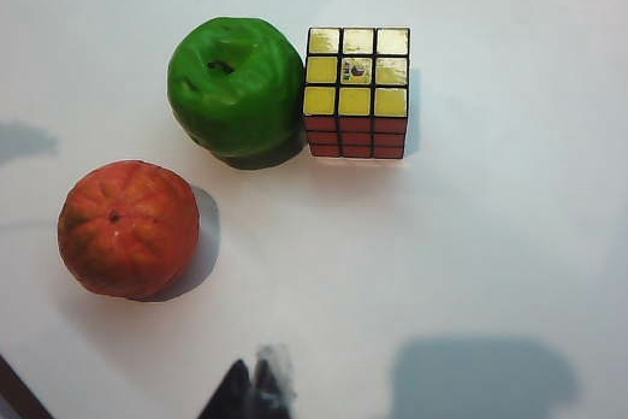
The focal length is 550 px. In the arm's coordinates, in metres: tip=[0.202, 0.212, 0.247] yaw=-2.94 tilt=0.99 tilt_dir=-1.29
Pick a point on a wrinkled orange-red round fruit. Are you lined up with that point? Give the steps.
Wrinkled orange-red round fruit: at (128, 222)
Where the gripper would land, going straight down: (332, 398)
Offset right in the image ≈ -0.096 m
Offset up in the image ≈ 0.075 m
Image right, in the arm's axes = (cos(yaw), sin(yaw)) = (cos(-2.94), sin(-2.94)) = (-0.980, -0.200)
Image up, in the arm's axes = (-sin(yaw), cos(yaw)) = (0.200, -0.980)
Move = offset right × image right + offset up × image up = -0.096 × (-0.980, -0.200) + 0.075 × (0.200, -0.980) = (0.109, -0.054) m
New position = tip + move = (0.202, 0.212) + (0.109, -0.054) = (0.311, 0.158) m
Length of the move = √(0.109² + (-0.054)²) = 0.122 m
Lined up (within 0.02 m)? 0.122 ≥ 0.02, so no
